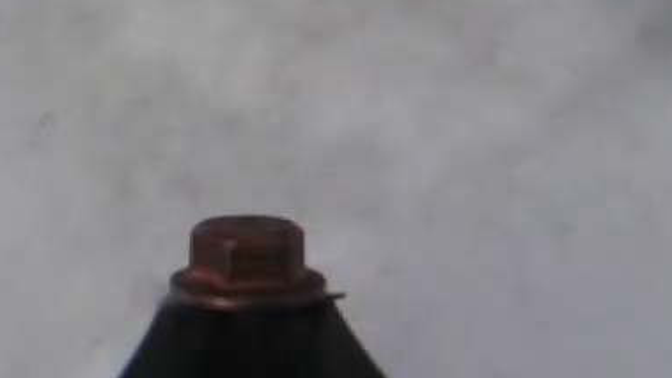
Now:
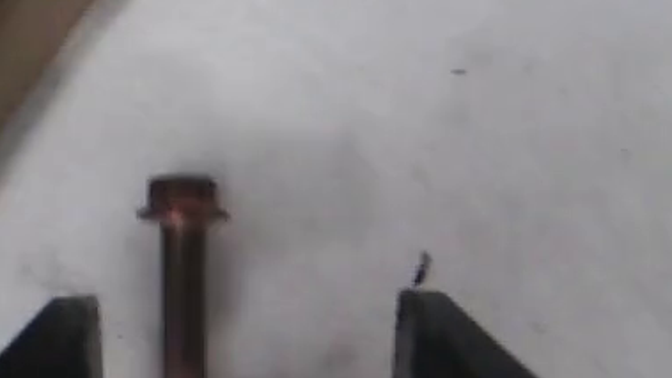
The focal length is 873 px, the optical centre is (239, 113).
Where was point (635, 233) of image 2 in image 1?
out of view
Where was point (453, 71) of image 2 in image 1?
out of view
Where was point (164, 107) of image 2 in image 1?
out of view
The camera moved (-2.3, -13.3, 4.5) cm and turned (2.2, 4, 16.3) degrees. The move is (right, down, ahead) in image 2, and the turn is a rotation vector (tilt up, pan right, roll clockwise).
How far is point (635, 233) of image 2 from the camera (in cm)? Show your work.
Match in image 1: out of view, so can't triangulate
Estimated depth ≈ 23.8 cm
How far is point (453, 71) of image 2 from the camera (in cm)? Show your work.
Match in image 1: out of view, so can't triangulate
Estimated depth ≈ 24.6 cm
